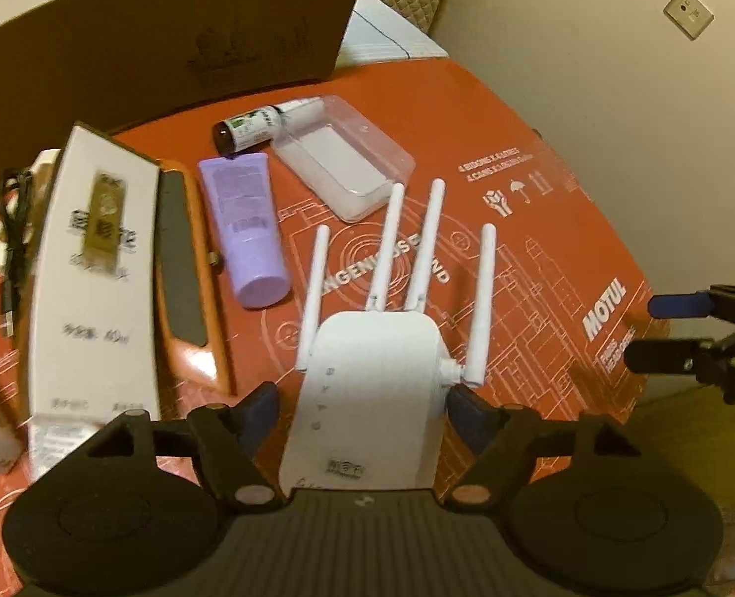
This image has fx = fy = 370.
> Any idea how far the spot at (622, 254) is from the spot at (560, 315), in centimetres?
approximately 14.4 centimetres
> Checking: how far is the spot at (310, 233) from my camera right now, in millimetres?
approximately 219 millimetres
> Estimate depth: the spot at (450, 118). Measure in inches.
approximately 12.2 inches
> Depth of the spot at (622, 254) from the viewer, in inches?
approximately 12.3 inches
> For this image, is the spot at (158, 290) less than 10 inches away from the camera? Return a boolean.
true
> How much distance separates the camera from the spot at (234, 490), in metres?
approximately 0.060 metres
